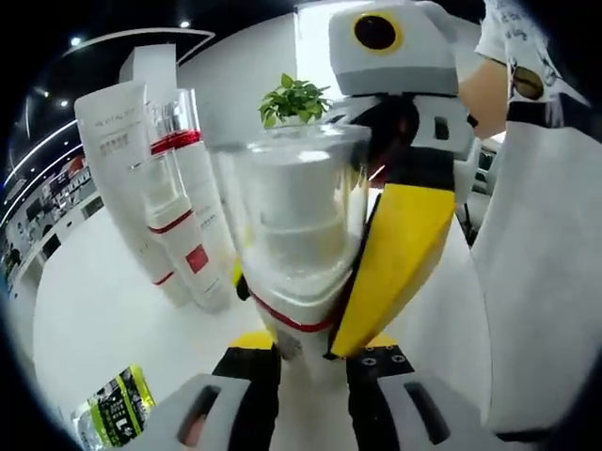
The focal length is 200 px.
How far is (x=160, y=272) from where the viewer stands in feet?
0.390

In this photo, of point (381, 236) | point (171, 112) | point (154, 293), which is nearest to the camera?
point (381, 236)

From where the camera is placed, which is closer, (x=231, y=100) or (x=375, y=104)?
(x=375, y=104)

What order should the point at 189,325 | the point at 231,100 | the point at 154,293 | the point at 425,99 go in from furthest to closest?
the point at 231,100 > the point at 154,293 > the point at 189,325 > the point at 425,99

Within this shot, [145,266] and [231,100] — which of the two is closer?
[145,266]

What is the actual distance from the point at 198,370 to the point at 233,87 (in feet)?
9.908

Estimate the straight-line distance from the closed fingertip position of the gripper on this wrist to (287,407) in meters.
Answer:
0.063

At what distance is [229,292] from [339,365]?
0.344ft

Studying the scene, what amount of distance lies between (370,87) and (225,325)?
0.189m

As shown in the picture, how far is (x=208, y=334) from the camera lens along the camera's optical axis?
12.1 cm

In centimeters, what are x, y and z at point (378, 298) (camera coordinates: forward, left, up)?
(3.8, -1.4, -1.3)

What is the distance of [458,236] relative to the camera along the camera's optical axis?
0.638ft

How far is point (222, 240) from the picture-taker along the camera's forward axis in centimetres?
17.1

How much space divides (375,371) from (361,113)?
0.406 ft

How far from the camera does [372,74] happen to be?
81 millimetres

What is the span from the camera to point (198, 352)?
10.7 cm

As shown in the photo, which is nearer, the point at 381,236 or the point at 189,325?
the point at 381,236

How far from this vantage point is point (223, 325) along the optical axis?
12.8 centimetres

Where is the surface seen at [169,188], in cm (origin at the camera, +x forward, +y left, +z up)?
(8.8, 7.7, 2.7)

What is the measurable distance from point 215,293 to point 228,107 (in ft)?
9.795

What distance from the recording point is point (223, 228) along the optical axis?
0.564 ft

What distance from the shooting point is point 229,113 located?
2.231 meters

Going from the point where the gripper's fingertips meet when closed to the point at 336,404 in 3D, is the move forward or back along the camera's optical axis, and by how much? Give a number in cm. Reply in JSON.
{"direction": "back", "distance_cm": 4.3}

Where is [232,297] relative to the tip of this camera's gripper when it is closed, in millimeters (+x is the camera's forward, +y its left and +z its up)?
(26, 61, 1)

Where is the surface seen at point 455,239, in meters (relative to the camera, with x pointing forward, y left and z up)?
(0.191, -0.174, -0.002)

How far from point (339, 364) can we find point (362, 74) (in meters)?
0.175

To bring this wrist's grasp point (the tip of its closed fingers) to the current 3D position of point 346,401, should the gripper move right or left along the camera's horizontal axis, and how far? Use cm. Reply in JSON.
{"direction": "right", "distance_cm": 2.3}
